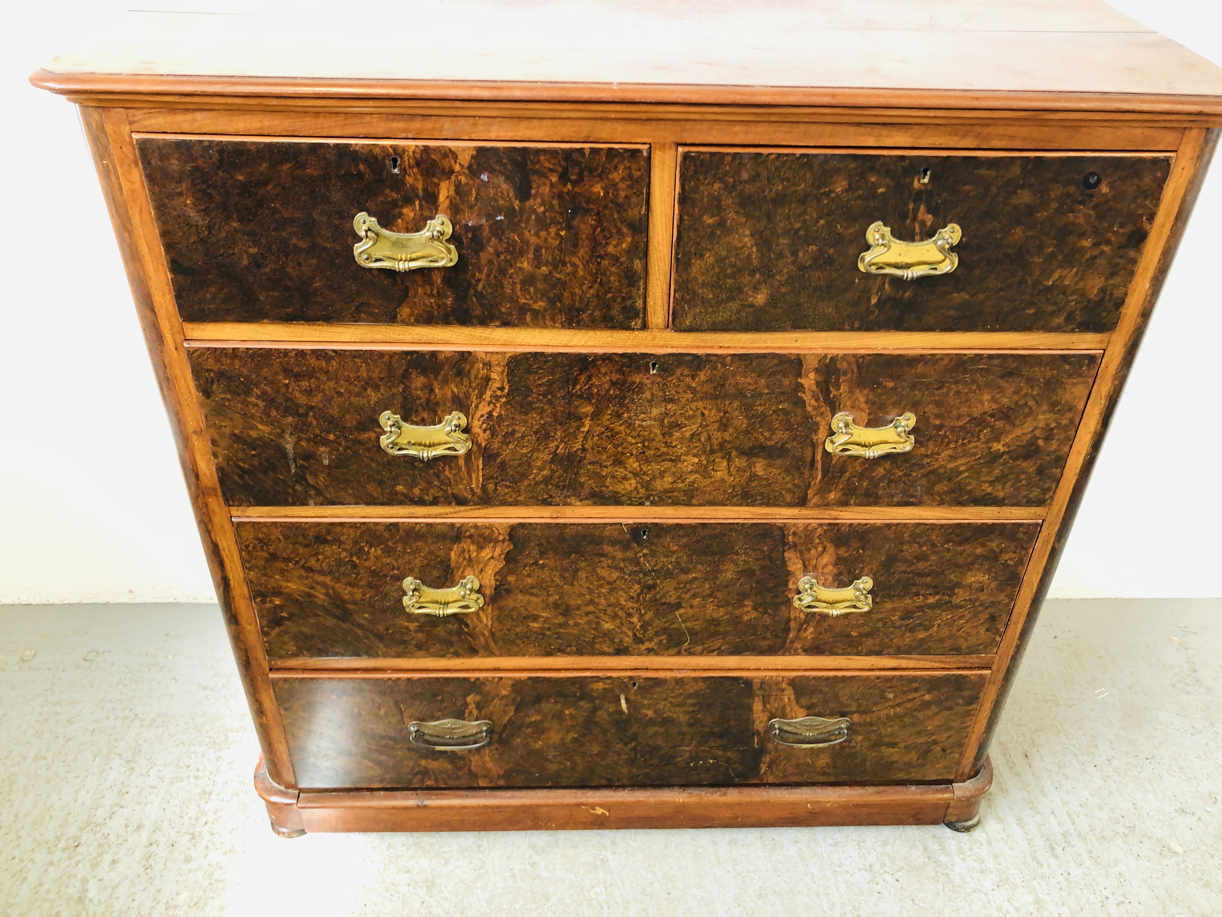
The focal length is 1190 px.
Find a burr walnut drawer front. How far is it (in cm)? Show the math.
Location: (640, 427)
Endpoints: (207, 421), (1074, 427)
Apparent span = sqrt((1074 - 207)^2 + (427 - 421)^2) = 867 px
Actual span: about 97.5 cm
Depth = focal length * actual span / apparent span = 1190 * 97.5 / 867 = 133.8 cm
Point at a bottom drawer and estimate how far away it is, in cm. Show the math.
Location: (625, 730)
Endpoints: (287, 730), (967, 725)
Apparent span = sqrt((967 - 287)^2 + (730 - 725)^2) = 680 px
Actual span: about 90.4 cm
Depth = focal length * actual span / apparent span = 1190 * 90.4 / 680 = 158.2 cm
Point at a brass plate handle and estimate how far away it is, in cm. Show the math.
Location: (403, 245)
Endpoints: (352, 246), (457, 250)
Apparent span = sqrt((457 - 352)^2 + (250 - 246)^2) = 105 px
Actual span: about 10.8 cm
Depth = focal length * actual span / apparent span = 1190 * 10.8 / 105 = 122.4 cm
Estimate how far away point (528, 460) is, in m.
1.357
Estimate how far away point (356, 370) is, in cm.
129.3
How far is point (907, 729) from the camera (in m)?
1.599
